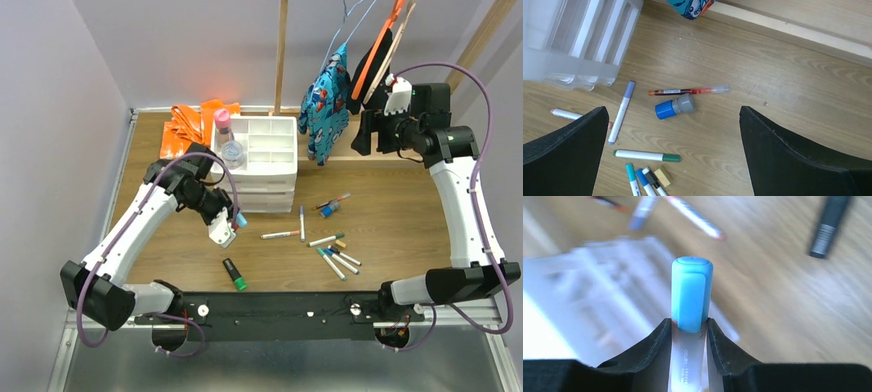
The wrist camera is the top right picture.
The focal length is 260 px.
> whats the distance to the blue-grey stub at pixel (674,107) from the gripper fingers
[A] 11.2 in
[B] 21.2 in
A
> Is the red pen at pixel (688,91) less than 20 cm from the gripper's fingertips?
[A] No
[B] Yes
A
